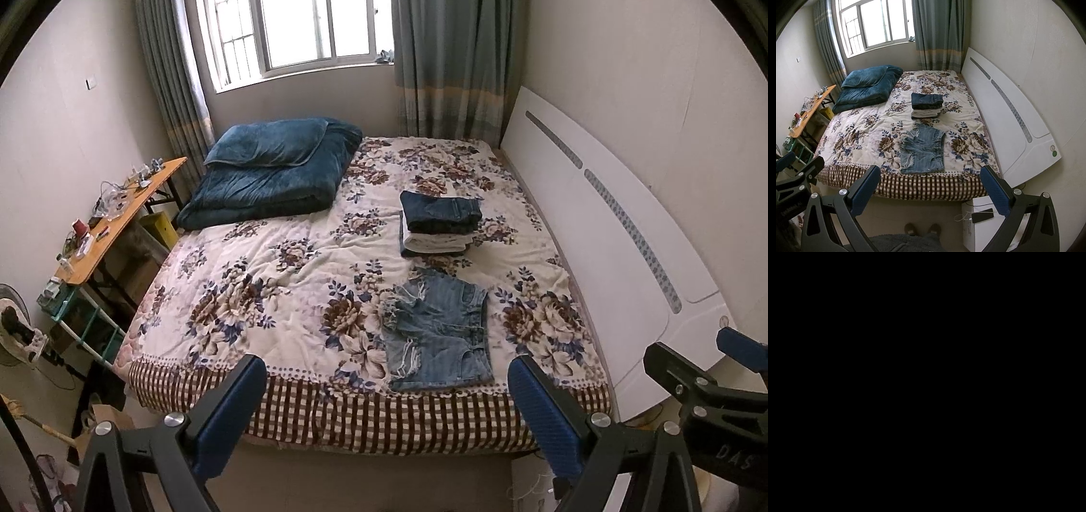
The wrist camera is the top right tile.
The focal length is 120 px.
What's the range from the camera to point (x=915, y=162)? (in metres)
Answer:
0.827 m.
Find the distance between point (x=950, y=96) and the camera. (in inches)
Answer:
52.1 in.
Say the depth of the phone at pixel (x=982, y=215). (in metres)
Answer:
0.580 m.
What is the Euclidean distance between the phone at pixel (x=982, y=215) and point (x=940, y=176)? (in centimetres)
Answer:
40.9 cm.
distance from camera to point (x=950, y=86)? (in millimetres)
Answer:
1471 mm.
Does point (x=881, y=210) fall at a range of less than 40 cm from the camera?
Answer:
No.
